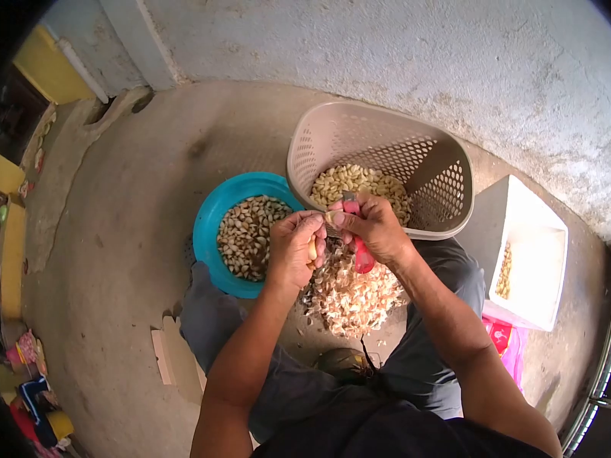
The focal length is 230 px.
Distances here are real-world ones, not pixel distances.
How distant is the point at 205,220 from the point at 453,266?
72.7cm

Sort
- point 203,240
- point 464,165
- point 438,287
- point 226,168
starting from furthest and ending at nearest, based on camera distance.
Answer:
point 226,168 → point 203,240 → point 464,165 → point 438,287

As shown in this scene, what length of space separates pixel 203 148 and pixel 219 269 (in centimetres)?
57.8

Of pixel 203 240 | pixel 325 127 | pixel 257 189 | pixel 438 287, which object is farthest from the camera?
pixel 257 189

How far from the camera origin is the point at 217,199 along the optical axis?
758mm

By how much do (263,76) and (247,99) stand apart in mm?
146

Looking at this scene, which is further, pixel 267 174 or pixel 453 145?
pixel 267 174

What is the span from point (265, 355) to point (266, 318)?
0.063m

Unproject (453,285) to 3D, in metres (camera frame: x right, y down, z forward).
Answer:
(0.265, 0.100, 0.350)

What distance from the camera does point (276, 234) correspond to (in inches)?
14.13

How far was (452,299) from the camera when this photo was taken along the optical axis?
299mm

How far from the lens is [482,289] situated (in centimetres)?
33.8

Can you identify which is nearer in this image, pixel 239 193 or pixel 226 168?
pixel 239 193

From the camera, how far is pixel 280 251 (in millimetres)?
338

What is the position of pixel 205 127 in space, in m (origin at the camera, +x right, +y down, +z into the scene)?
(-0.484, -0.489, 0.975)

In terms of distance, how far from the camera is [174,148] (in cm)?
97.7

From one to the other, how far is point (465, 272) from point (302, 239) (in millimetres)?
305

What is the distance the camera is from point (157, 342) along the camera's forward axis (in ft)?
2.746

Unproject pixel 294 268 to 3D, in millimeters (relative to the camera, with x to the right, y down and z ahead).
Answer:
(-16, 57, 332)

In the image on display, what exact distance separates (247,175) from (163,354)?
0.903 meters

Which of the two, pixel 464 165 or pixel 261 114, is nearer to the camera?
pixel 464 165

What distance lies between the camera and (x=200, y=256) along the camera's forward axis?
2.335ft

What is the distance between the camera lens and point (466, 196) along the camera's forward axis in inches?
18.62
